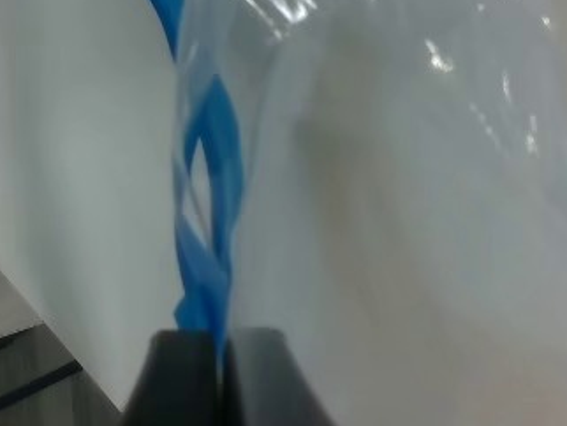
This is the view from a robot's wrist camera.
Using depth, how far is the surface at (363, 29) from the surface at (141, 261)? 229 millimetres.
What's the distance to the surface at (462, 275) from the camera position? 320 millimetres.
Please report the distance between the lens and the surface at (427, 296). 331 millimetres.
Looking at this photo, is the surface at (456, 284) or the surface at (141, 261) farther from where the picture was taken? The surface at (141, 261).
